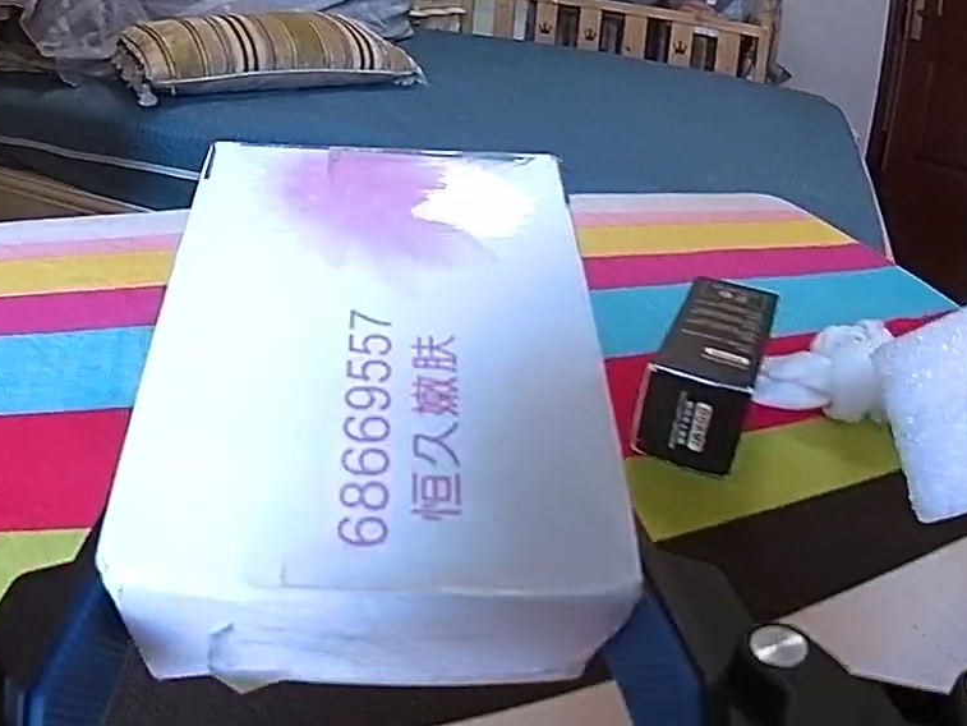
Compared to 100 millimetres, is the white box at 372,404 wider? Write 1 for yes and 0 for no.
Answer: 0
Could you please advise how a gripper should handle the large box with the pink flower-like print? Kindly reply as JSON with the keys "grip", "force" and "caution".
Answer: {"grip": "hold it by two opposite sides", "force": "gentle but steady", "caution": "avoid crushing the box or catching its worn edge"}
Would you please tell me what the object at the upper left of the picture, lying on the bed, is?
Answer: A striped pillow
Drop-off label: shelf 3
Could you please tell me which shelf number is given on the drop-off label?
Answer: The drop-off label gives shelf 3.
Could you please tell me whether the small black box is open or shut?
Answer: The small black box is shut.
